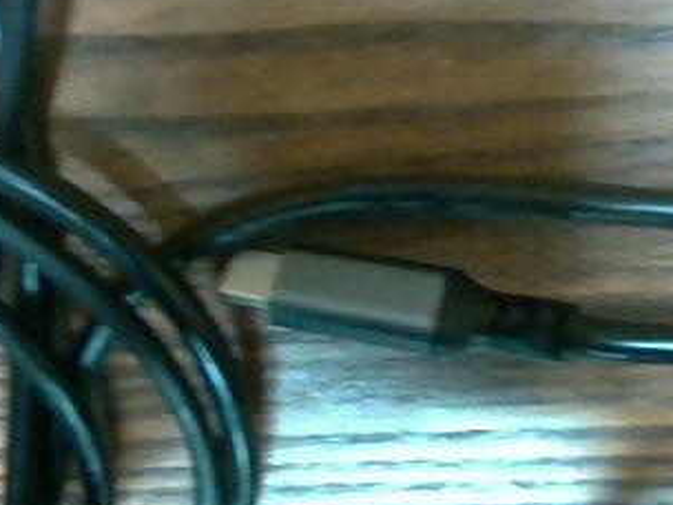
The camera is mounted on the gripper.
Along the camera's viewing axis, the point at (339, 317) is 88mm out.
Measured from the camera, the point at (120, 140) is 93mm away.
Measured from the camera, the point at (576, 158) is 87mm away.
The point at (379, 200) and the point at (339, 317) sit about 15mm from each other.
